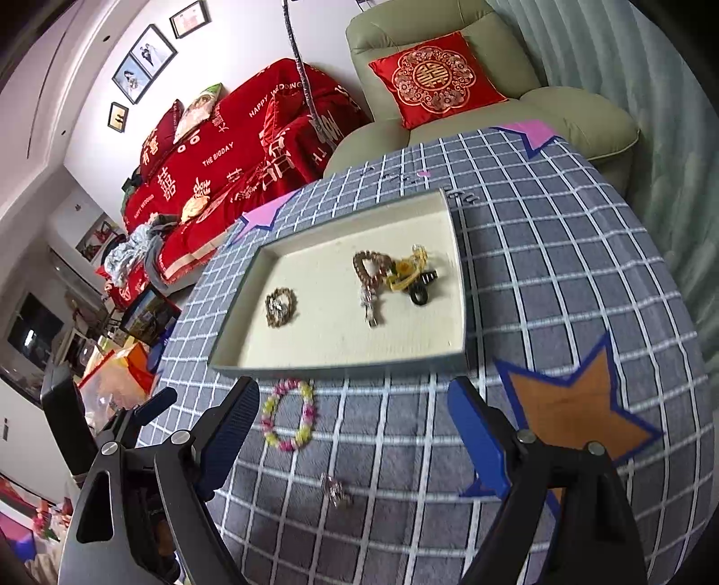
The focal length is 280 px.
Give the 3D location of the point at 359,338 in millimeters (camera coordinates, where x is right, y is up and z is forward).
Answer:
(7, -29, 263)

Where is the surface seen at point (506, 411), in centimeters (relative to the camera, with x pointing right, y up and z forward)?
(11.0, -7.3, 16.5)

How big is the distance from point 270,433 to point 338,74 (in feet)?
5.73

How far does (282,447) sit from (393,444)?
10.3 cm

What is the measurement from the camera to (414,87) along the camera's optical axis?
745 millimetres

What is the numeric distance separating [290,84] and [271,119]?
0.47 meters

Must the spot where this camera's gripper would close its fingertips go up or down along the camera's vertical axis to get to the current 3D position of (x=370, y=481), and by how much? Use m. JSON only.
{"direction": "down", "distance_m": 0.096}

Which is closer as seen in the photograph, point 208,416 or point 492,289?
point 208,416

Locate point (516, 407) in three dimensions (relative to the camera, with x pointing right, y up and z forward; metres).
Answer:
(0.117, -0.071, 0.163)

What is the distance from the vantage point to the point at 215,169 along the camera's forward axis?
1.54 m

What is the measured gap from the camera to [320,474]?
20.2cm

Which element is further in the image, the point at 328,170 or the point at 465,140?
the point at 328,170

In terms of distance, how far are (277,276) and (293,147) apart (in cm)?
69.6

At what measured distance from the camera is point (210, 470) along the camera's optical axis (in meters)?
0.07

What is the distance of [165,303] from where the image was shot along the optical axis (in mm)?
695

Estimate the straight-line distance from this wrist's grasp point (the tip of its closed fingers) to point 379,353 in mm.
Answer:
117

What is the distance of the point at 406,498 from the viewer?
0.16 m

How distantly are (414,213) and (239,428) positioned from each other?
308 mm

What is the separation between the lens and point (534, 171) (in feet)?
0.93

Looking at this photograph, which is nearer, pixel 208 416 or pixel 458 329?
pixel 208 416

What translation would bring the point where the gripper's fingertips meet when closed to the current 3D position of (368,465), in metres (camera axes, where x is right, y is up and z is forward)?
(0.012, -0.086, 0.060)

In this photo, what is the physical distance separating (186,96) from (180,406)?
2.24 meters

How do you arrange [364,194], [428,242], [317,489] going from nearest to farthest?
[317,489], [428,242], [364,194]

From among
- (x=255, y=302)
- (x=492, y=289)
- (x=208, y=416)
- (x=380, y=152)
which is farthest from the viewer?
(x=380, y=152)

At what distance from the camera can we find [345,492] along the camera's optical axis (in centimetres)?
18.3

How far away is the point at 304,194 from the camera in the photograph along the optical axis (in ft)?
1.81

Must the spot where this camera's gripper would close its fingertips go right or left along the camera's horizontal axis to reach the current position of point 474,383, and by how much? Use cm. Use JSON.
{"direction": "right", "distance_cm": 9.1}
